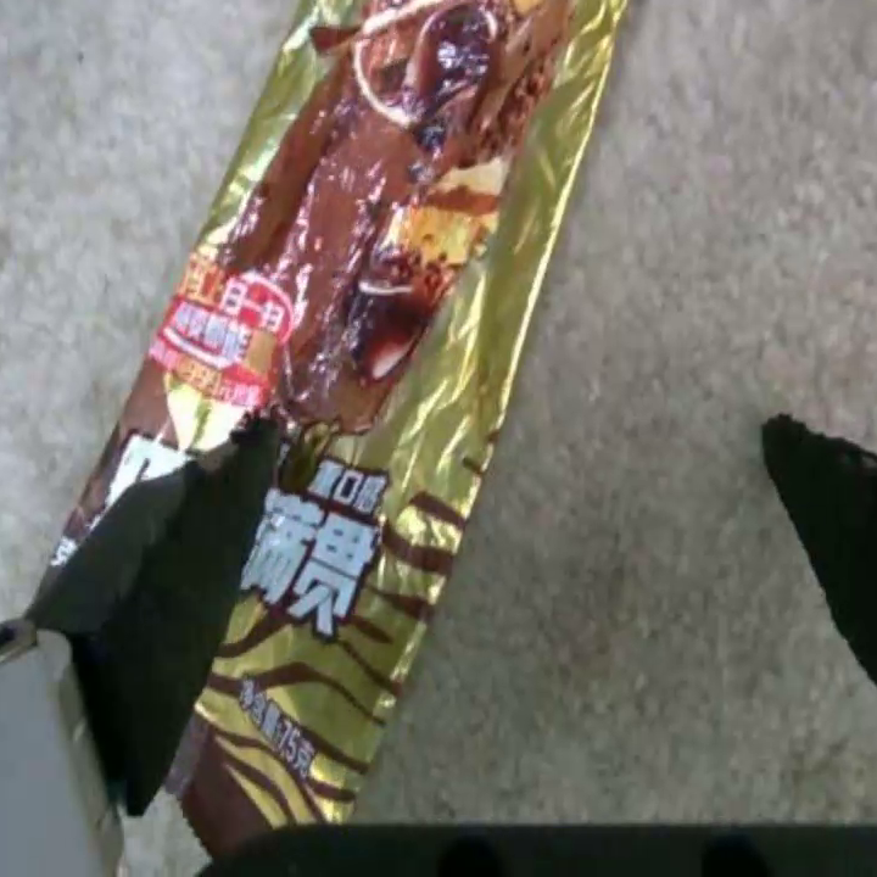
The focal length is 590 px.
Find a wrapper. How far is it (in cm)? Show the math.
Location: (355, 296)
Edges: (162, 322), (490, 455)
Span in pixels = sqrt((490 - 162)^2 + (455 - 322)^2) = 354 px
Real span: about 7.6 cm
Distance = focal length * real span / span in pixels = 590 * 7.6 / 354 = 12.7 cm
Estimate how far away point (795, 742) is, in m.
0.120
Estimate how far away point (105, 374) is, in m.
0.130
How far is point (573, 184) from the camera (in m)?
0.126
